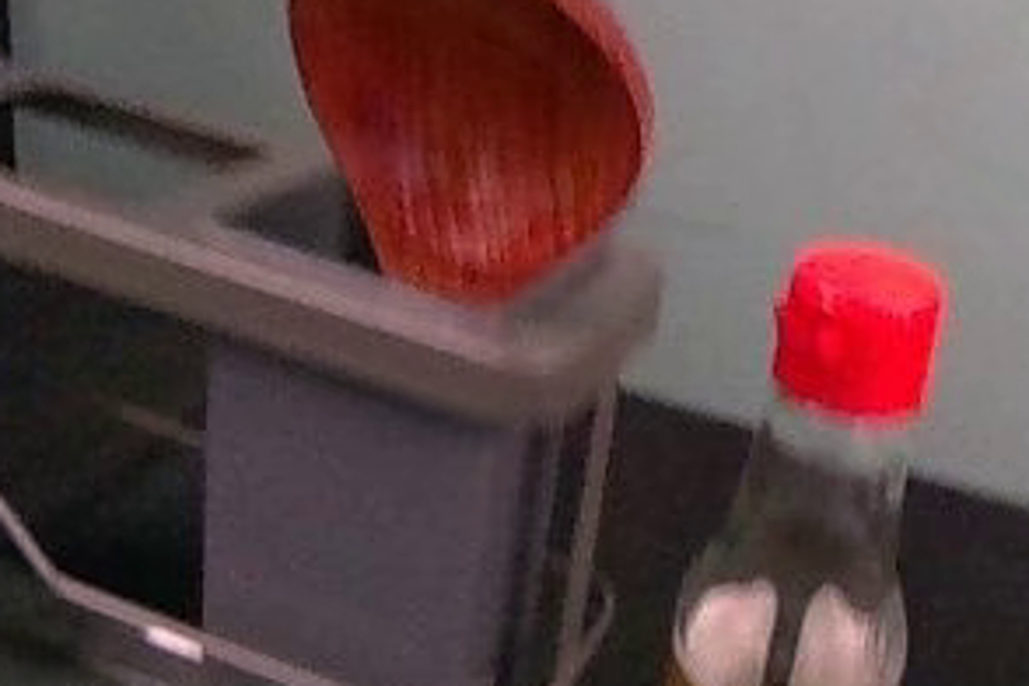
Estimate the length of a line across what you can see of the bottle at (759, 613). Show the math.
True size ≈ 4.6 cm
Edge pixels: (677, 599), (907, 641)
Size in pixels = √((907 − 677)² + (641 − 599)²) = 234 px
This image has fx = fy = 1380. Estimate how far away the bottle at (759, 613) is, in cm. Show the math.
Depth = focal length × true size ÷ size in pixels = 1380 × 4.6 ÷ 234 = 27.1 cm
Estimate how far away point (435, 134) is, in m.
0.221
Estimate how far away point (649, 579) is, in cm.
44.2
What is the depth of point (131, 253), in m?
0.240
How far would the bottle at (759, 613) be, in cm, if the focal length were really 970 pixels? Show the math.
Depth = focal length × true size ÷ size in pixels = 970 × 4.6 ÷ 234 = 19.1 cm
